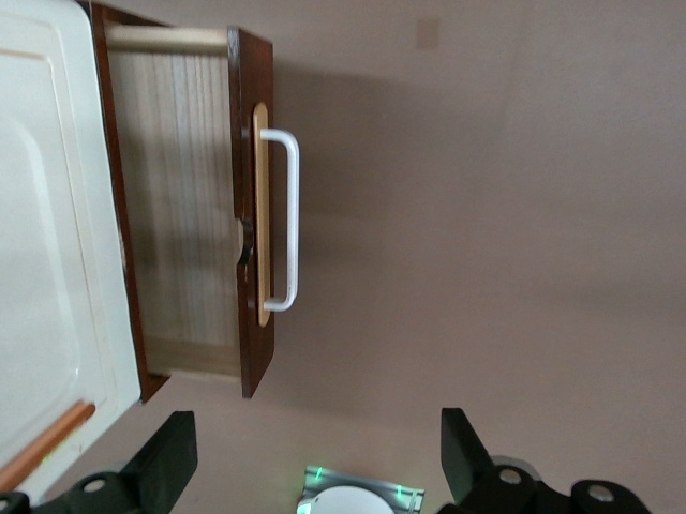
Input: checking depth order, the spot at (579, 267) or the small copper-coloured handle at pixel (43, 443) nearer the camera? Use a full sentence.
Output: Measured from the camera, the closer of the spot at (579, 267) and the small copper-coloured handle at pixel (43, 443) is the small copper-coloured handle at pixel (43, 443).
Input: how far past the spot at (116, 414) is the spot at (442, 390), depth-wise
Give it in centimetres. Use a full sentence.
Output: Subtracting the depth of the spot at (116, 414) from that of the spot at (442, 390) gives 21.7 centimeters.
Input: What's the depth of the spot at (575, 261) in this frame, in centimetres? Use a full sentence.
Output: The depth of the spot at (575, 261) is 49.5 centimeters.
